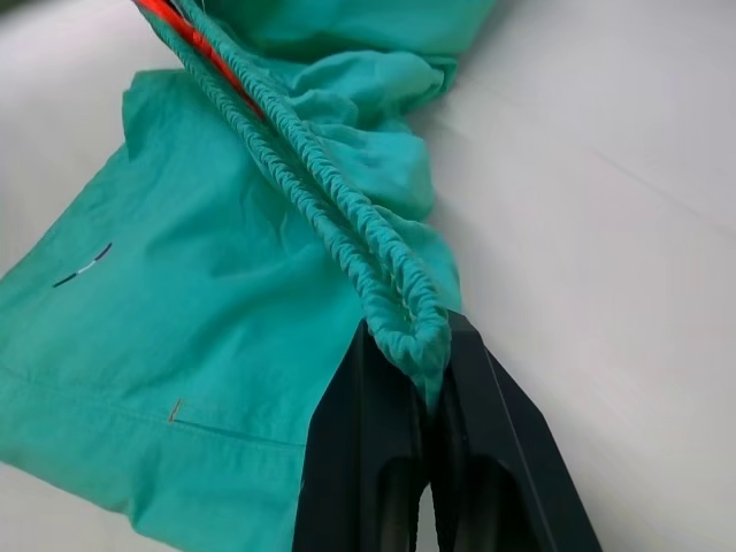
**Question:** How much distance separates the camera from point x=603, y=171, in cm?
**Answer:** 24.5

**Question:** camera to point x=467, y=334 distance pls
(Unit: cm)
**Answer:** 7.2

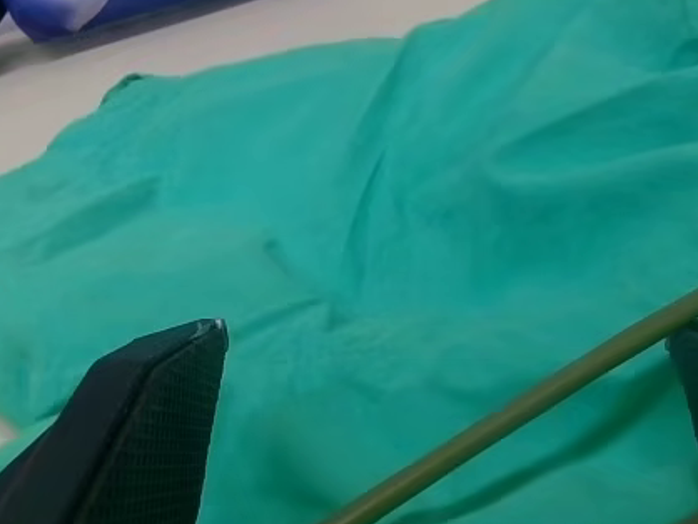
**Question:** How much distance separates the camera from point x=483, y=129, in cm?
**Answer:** 18.8

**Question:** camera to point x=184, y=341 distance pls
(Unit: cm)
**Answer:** 9.1

